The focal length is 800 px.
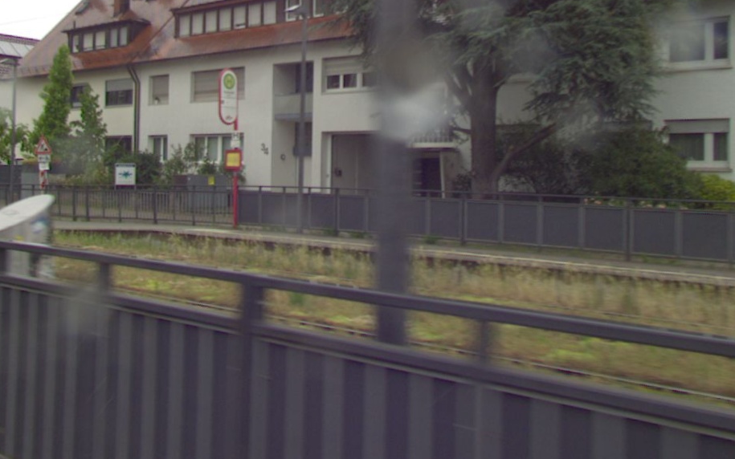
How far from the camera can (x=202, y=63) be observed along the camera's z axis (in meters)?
34.4

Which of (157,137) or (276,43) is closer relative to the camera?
(276,43)

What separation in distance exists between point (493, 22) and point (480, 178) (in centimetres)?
501

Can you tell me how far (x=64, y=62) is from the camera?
1363 inches

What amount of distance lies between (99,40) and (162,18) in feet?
12.6

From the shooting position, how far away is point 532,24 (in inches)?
733

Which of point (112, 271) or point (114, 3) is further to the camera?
point (114, 3)

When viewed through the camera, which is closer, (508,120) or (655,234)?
(655,234)

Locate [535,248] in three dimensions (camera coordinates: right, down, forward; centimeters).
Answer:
(275, 28, 1371)

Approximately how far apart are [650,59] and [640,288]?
11185mm

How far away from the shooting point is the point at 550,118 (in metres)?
20.9

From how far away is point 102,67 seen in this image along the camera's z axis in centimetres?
3756

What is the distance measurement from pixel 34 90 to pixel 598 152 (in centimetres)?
3244

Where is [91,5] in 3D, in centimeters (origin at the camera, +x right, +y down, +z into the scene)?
(-1662, -1304, 4586)

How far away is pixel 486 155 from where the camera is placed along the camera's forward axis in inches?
898

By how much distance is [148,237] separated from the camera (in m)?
15.8

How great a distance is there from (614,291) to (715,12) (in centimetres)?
1523

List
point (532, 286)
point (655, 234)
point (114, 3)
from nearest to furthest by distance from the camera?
point (532, 286), point (655, 234), point (114, 3)

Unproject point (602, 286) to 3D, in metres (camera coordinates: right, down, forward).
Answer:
(2.92, 0.67, 10.54)

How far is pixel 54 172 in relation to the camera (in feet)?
110

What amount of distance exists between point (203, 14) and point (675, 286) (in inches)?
1155

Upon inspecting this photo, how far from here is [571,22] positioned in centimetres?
1864

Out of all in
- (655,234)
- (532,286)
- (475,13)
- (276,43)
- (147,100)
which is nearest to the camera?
(532,286)
